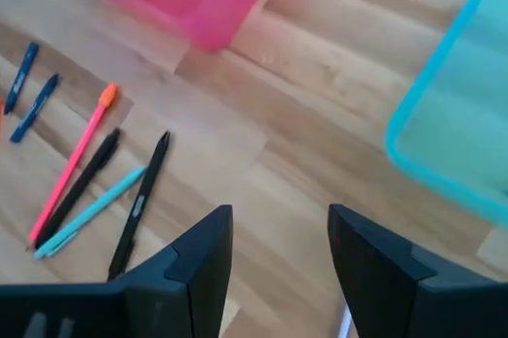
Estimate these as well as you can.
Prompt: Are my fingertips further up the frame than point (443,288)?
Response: yes

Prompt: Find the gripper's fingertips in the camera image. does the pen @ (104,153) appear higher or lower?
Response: higher

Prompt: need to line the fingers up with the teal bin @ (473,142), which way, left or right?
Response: right

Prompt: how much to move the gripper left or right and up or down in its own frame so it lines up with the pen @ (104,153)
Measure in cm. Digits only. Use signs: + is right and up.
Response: (-15.8, -4.3)

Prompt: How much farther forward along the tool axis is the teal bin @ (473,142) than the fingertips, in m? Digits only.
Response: 0.123

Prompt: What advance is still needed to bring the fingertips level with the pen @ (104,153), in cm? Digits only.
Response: 19.7

